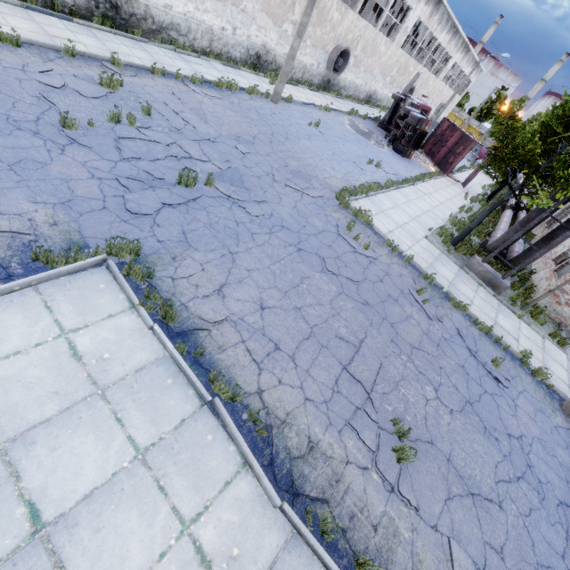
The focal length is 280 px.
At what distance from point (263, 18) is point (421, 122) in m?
12.3

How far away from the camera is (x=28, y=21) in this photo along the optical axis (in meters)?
9.60

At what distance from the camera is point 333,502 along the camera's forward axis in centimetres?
416

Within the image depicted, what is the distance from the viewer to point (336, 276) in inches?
310

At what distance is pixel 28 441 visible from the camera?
3.20 meters

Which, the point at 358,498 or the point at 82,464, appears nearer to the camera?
the point at 82,464

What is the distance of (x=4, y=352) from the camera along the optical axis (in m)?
3.62

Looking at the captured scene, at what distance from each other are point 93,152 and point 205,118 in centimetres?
523

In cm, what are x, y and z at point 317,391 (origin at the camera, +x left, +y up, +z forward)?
(-60, -196, 525)

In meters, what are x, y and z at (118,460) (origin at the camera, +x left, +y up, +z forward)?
(2.01, -2.10, 3.43)

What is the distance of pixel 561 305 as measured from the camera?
42.5 feet

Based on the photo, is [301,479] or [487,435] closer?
[301,479]

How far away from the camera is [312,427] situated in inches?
187

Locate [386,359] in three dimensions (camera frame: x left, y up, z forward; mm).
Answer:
(-2341, -1723, 6602)

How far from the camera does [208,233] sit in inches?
265

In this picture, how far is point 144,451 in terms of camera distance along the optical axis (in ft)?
11.8

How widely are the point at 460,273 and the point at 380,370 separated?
804 cm

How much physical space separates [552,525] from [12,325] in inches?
395

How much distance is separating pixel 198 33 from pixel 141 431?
760 inches

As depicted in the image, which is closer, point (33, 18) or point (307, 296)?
point (307, 296)

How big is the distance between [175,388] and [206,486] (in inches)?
52.8

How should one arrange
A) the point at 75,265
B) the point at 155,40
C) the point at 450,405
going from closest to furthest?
the point at 75,265 → the point at 450,405 → the point at 155,40

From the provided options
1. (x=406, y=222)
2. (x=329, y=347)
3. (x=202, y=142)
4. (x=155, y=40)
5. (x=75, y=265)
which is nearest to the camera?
(x=75, y=265)
